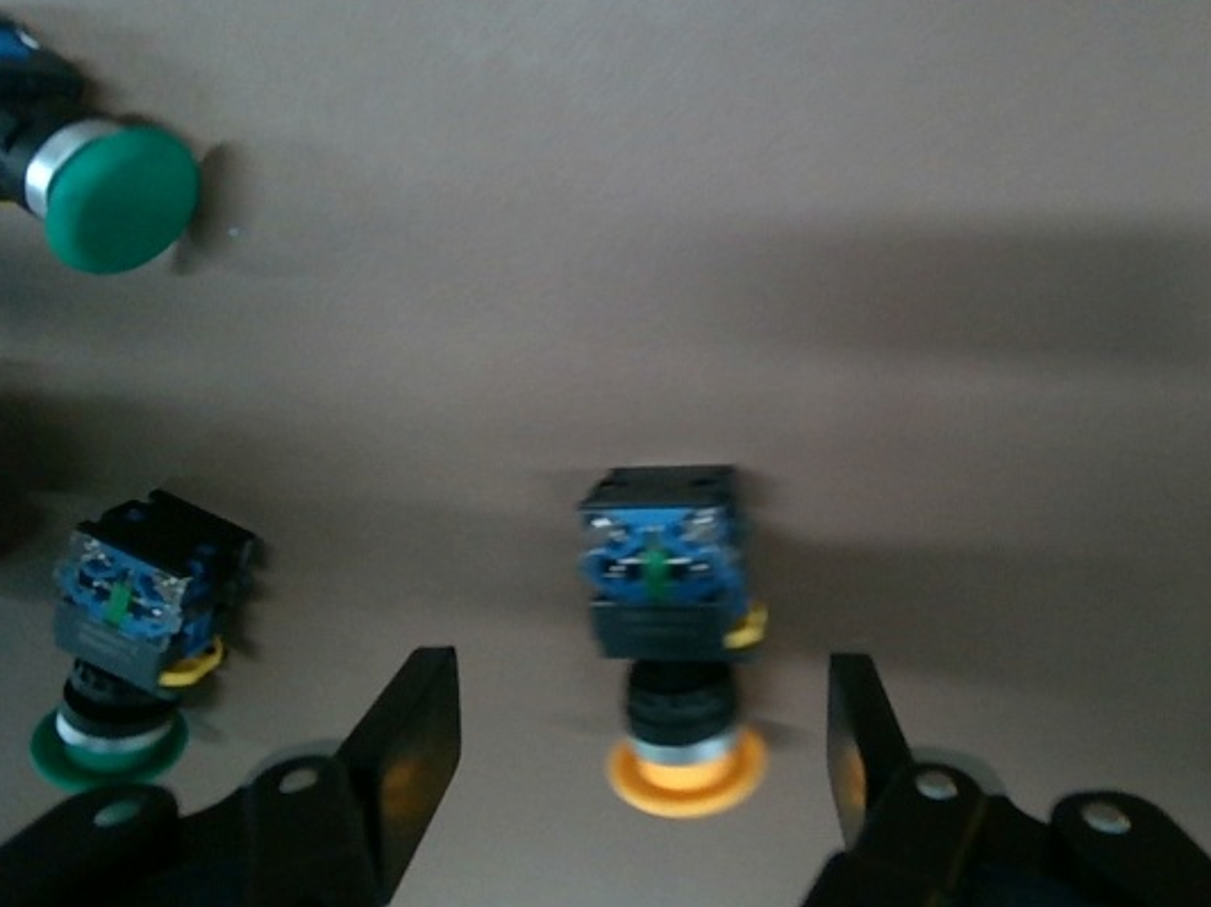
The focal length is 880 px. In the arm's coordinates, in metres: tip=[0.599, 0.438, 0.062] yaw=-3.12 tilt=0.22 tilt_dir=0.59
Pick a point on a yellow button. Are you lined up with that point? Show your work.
Yellow button: at (664, 610)
Going straight down, the gripper lands at: (682, 606)
Error right in the picture ≈ -0.004 m
Error up in the picture ≈ -0.001 m
Picture right, in the arm's axes = (cos(yaw), sin(yaw)) = (cos(-3.12), sin(-3.12)) = (-1.000, -0.022)
Picture up, in the arm's axes = (-sin(yaw), cos(yaw)) = (0.022, -1.000)
Move = error right × picture right + error up × picture up = -0.004 × (-1.000, -0.022) + (-0.001) × (0.022, -1.000) = (0.004, 0.001) m
Target = tip + move = (0.599, 0.438) + (0.004, 0.001) = (0.603, 0.439) m
Distance to move = √(0.004² + 0.001²) = 0.004 m
Lined up (within 0.02 m)? 0.004 < 0.02, so yes
